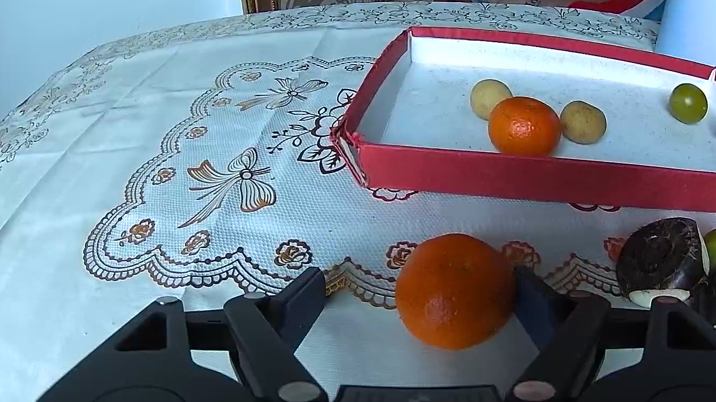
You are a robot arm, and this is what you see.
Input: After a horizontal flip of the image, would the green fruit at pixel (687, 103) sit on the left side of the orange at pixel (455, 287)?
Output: Yes
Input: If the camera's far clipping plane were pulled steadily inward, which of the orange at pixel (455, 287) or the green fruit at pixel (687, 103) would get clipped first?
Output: The green fruit
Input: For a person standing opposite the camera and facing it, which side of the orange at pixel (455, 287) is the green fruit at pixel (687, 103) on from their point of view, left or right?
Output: Left
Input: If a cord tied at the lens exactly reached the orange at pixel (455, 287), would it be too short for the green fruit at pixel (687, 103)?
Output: Yes
